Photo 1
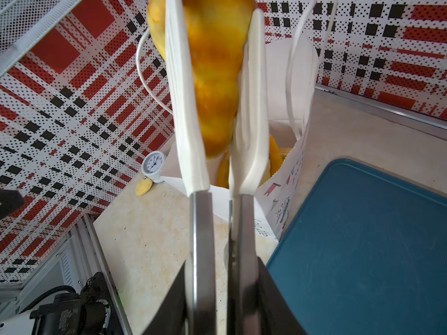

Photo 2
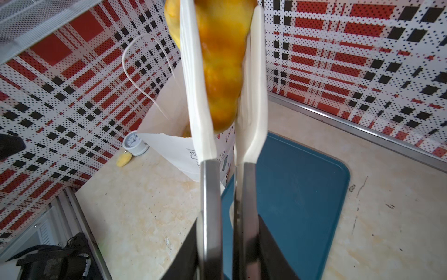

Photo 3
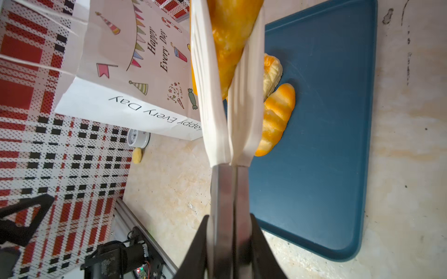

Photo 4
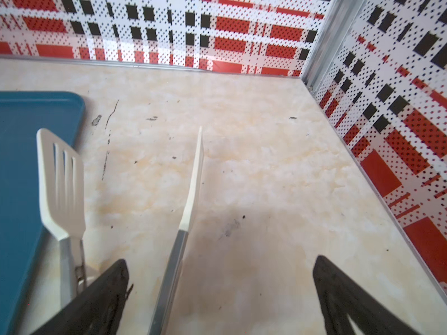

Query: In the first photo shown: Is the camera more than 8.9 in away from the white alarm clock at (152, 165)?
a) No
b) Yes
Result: b)
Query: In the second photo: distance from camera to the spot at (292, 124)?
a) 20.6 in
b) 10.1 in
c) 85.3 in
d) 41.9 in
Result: a)
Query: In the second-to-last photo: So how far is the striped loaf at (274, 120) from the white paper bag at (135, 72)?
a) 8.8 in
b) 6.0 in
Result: a)
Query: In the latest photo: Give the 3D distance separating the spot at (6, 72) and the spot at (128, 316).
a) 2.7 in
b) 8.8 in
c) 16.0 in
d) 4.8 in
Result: c)
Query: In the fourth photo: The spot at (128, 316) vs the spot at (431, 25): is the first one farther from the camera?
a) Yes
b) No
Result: b)
